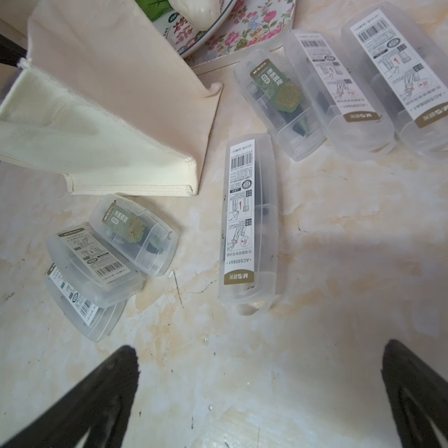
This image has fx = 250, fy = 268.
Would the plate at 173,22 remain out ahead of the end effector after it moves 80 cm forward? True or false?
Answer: False
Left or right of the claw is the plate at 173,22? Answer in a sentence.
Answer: Relative to the end effector, the plate at 173,22 falls on the left.
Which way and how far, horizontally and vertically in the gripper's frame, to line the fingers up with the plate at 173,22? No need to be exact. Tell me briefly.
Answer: The gripper should go 13 cm left and 16 cm up.
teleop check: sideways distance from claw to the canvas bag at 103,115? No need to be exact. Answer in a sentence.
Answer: I need to move sideways to line up with the canvas bag at 103,115, and the move is 12 cm left.
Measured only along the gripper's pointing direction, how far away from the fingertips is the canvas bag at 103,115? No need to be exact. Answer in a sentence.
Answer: The approach-axis offset between the TCP and the canvas bag at 103,115 is 13 cm.
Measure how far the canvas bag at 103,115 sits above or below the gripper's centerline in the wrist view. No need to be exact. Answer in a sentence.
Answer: Looking through the wrist camera, the vertical separation between the gripper's forward line and the canvas bag at 103,115 is 7 cm up.
